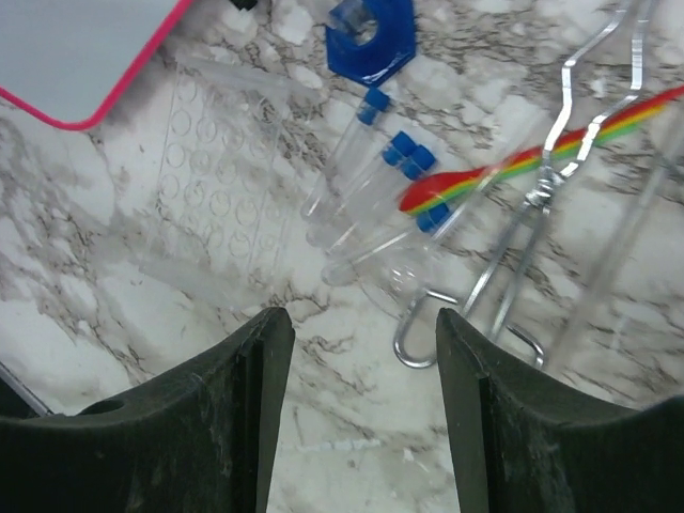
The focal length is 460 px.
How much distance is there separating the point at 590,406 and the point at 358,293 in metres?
0.21

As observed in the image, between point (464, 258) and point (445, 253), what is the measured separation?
11 millimetres

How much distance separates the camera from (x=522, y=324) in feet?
0.78

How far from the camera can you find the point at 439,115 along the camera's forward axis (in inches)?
9.62

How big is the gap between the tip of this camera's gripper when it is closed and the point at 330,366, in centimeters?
14.6

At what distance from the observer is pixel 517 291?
0.771 ft

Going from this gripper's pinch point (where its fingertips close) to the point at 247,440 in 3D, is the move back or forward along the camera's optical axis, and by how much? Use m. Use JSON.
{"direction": "back", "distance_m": 0.047}

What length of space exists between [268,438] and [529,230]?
169mm

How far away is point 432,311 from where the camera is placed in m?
0.26

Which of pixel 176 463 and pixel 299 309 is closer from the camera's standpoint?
pixel 176 463

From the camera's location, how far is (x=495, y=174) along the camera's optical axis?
0.23 m

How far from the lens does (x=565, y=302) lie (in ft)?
0.74

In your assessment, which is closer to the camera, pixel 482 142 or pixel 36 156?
pixel 482 142

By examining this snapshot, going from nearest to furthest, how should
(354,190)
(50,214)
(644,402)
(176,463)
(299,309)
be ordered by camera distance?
(176,463) → (644,402) → (354,190) → (299,309) → (50,214)

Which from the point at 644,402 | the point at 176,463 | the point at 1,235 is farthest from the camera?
the point at 1,235

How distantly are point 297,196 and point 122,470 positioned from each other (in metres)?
0.24

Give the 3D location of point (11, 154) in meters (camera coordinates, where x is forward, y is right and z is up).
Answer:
(0.391, -0.265, 0.082)

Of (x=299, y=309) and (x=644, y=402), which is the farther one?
(x=299, y=309)

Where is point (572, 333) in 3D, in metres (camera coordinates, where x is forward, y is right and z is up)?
(0.226, 0.117, -0.039)

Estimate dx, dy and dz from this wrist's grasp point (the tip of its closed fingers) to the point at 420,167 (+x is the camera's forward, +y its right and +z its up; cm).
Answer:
(9.3, 3.5, 6.7)

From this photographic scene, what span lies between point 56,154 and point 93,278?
0.10 meters

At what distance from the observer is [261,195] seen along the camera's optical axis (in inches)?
11.61

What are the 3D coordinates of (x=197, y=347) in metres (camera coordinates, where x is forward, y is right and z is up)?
(0.329, -0.100, -0.063)

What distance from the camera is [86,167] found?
1.171 feet

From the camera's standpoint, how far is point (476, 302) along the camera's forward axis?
24.4 centimetres

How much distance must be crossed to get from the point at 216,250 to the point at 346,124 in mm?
121

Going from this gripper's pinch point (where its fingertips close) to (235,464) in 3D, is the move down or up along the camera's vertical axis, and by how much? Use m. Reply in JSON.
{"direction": "down", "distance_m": 0.022}
